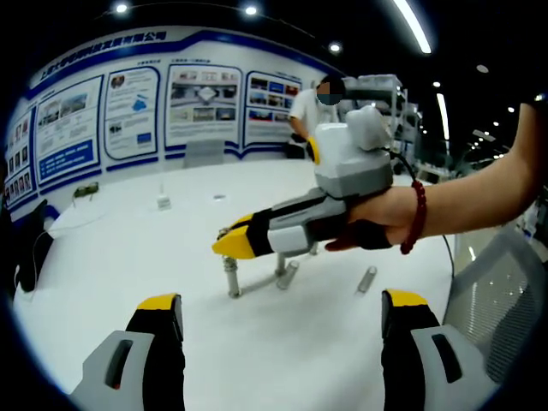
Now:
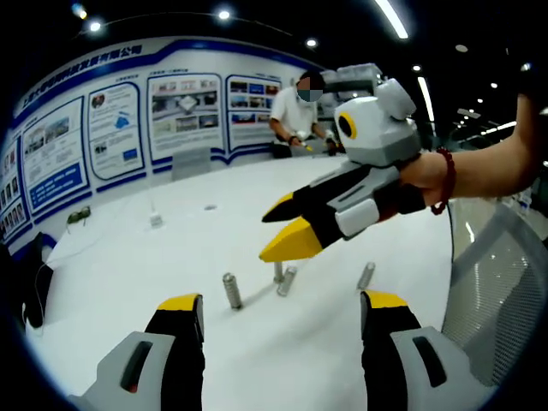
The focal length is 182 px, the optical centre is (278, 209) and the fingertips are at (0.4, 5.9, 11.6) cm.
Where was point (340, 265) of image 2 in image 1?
[342, 265]
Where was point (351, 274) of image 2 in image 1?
[352, 276]
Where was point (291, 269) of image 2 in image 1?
[294, 263]
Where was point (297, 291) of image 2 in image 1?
[298, 286]
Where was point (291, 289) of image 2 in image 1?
[292, 283]
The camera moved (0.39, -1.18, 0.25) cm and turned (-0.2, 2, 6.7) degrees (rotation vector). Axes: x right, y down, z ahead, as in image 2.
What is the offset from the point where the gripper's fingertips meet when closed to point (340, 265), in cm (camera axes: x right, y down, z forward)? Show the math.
In image 1: (342, 265)
Lens distortion: small
Corrected for the turn = (342, 265) rotated by (0.2, -2, -6.7) degrees = (341, 256)
Parallax in y = 256 - 265 = -9 px, too small to triangulate
Depth by eye ≈ 27.8 cm
Right of the camera ≈ 10.2 cm
Down from the camera ≈ 9.1 cm
Offset = (right, down, depth) - fingertips = (10.2, 9.1, 27.8) - (0.4, 5.9, 11.6) = (9.8, 3.2, 16.2) cm
Between the fingers? no
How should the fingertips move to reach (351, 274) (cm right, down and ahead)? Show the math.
In image 1: (352, 276)
Lens distortion: too large to triangulate
Depth by eye ≈ 25.4 cm
Right of the camera ≈ 11.4 cm
Down from the camera ≈ 10.0 cm
Offset = (right, down, depth) - fingertips = (11.4, 10.0, 25.4) - (0.4, 5.9, 11.6) = (11.0, 4.1, 13.8) cm
Between the fingers? no
